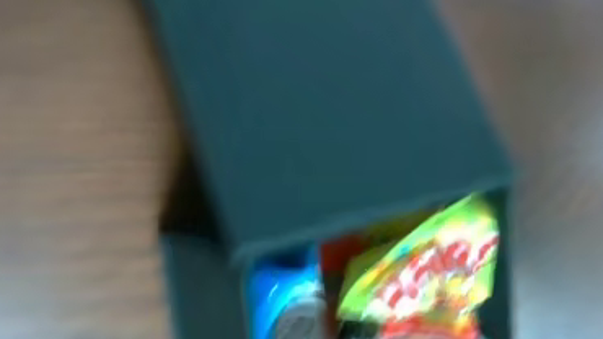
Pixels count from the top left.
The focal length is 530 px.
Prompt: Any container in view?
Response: yes

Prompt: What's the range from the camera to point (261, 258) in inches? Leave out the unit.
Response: 9.1

